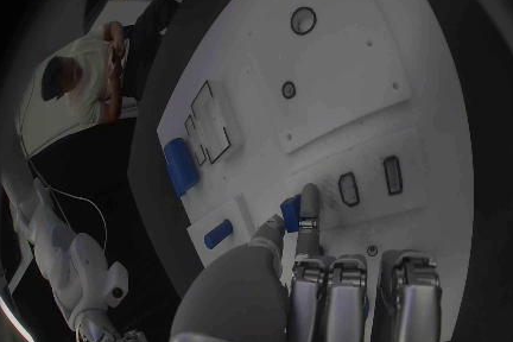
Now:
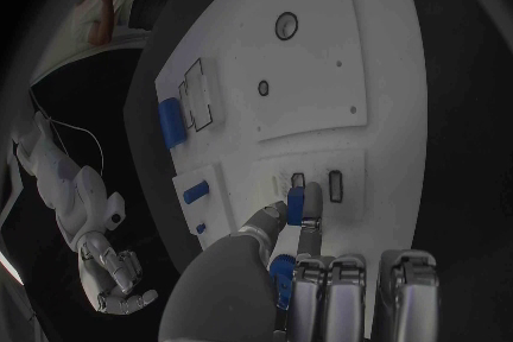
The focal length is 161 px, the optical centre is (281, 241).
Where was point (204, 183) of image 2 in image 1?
[226, 222]
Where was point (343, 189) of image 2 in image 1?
[402, 176]
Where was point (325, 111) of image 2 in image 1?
[366, 93]
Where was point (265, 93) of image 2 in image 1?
[291, 94]
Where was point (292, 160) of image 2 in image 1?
[336, 162]
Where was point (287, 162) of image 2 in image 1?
[330, 165]
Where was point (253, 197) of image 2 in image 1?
hidden
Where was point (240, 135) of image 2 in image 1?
[264, 154]
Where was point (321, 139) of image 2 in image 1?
[364, 128]
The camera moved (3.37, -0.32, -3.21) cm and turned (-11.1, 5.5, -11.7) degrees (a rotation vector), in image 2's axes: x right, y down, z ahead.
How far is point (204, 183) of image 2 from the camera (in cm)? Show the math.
In image 1: (226, 222)
Lens distortion: too large to triangulate
Estimated depth ≈ 20.7 cm
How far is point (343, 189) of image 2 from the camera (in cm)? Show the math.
In image 1: (402, 176)
Lens distortion: too large to triangulate
Estimated depth ≈ 12.7 cm
